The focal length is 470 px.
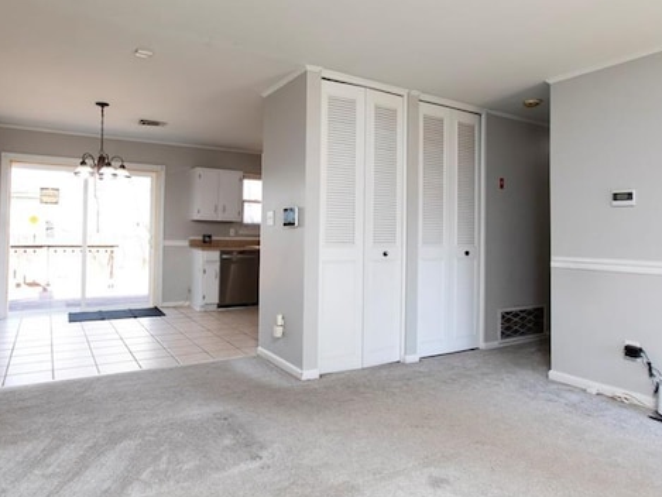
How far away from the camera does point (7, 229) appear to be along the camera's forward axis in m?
5.91

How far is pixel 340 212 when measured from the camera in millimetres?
3780

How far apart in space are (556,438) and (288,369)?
1.99 meters

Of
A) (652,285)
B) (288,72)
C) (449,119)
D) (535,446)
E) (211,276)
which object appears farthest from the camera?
(211,276)

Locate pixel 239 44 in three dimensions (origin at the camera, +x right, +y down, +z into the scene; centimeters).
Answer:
(-61, -137, 319)

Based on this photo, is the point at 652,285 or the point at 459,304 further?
the point at 459,304

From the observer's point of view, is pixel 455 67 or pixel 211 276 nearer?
pixel 455 67

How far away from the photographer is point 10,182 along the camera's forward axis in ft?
19.5

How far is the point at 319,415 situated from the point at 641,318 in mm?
2214

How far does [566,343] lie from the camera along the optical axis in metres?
3.55

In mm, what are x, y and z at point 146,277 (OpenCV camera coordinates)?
(-2741, 427, 7143)

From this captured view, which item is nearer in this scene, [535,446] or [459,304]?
[535,446]

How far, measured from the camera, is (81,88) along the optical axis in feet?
14.0

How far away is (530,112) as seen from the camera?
4627mm

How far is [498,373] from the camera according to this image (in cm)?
381

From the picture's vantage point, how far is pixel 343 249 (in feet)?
12.5

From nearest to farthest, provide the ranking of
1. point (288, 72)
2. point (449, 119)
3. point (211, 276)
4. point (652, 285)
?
point (652, 285) → point (288, 72) → point (449, 119) → point (211, 276)

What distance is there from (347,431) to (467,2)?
2435 millimetres

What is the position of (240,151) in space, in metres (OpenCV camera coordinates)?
(-1.40, -1.51, 7.42)

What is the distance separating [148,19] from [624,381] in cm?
385

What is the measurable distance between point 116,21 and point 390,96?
6.93 feet

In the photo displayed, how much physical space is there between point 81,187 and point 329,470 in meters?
5.86

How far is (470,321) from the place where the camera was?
461cm
